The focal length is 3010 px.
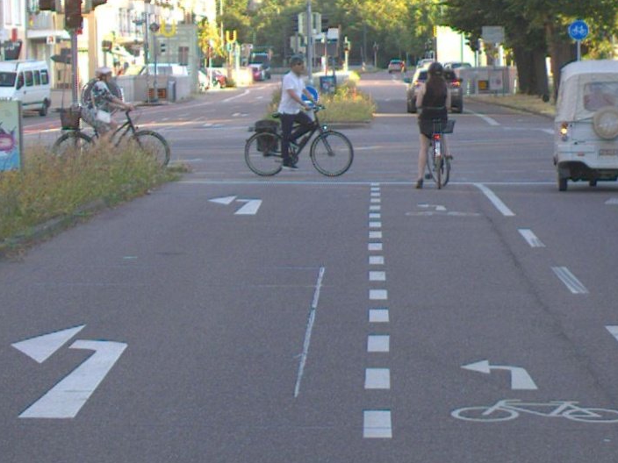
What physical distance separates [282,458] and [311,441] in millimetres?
562

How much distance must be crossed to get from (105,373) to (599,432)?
129 inches

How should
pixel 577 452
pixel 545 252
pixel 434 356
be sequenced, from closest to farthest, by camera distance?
pixel 577 452 → pixel 434 356 → pixel 545 252

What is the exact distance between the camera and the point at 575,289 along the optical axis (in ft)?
70.5

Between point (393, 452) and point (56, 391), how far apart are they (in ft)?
8.84

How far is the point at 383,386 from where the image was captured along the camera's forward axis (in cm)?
1482

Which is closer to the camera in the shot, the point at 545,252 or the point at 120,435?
the point at 120,435

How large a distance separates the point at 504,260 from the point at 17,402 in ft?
36.5

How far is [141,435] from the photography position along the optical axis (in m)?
12.9

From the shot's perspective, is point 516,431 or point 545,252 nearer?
point 516,431

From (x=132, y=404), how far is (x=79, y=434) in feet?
3.58

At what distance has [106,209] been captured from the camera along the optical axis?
1229 inches

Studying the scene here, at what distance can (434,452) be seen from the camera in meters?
12.4

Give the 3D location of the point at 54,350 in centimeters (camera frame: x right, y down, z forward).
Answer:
(-140, 65, 1656)

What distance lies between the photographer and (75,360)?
16.0m

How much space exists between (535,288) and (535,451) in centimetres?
919

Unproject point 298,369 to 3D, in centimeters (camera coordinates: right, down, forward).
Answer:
(-5, 71, 1570)

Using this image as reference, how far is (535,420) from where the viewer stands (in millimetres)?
13410

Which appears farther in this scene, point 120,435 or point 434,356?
point 434,356

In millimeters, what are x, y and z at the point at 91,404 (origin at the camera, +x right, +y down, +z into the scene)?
(-1009, 798, 14014)

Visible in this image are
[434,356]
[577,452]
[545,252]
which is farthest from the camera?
[545,252]

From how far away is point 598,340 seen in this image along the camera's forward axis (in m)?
17.3

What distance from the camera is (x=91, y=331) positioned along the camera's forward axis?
1787cm
